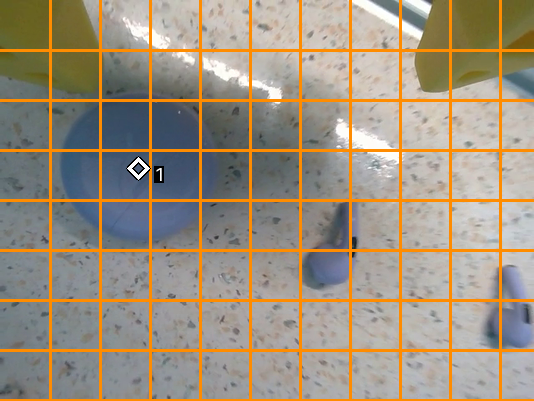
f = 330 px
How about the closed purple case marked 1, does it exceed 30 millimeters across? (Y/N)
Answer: Y
